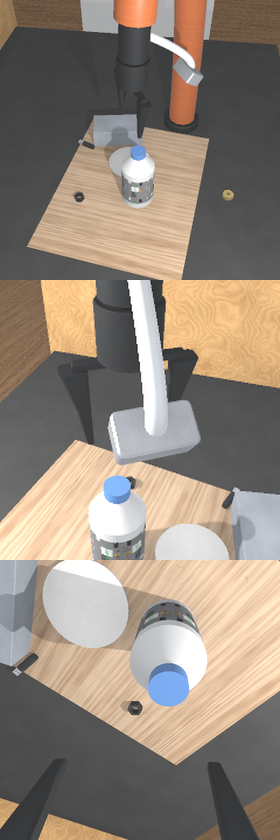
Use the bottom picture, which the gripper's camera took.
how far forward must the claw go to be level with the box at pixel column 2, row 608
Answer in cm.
15.8

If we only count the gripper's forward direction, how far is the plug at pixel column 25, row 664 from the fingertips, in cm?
19.4

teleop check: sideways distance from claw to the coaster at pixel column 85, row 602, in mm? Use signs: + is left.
+74

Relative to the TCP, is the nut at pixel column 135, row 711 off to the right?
No.

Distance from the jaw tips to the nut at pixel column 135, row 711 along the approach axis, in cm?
20.1

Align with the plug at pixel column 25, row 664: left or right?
left

